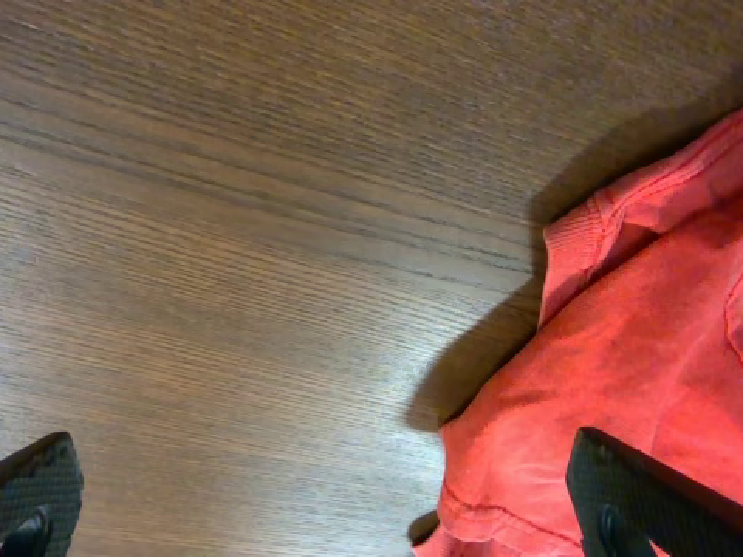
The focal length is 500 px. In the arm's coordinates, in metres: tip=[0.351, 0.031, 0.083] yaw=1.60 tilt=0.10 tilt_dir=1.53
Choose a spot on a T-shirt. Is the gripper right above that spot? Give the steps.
T-shirt: at (669, 358)
Going straight down, the gripper lands at: (301, 256)
Offset right in the picture: about 0.130 m
Offset up in the picture: about -0.030 m
Picture right, in the arm's axes = (cos(yaw), sin(yaw)) = (cos(1.60), sin(1.60)) = (-0.029, 1.000)
Picture up, in the arm's axes = (-sin(yaw), cos(yaw)) = (-1.000, -0.029)
Move = offset right * picture right + offset up * picture up = 0.130 * (-0.029, 1.000) + (-0.030) * (-1.000, -0.029) = (0.026, 0.131) m
Goal = tip + move = (0.351, 0.031) + (0.026, 0.131) = (0.377, 0.162) m
Length of the move = sqrt(0.026^2 + 0.131^2) = 0.134 m
Lined up (within 0.02 m)? 0.134 >= 0.02, so no
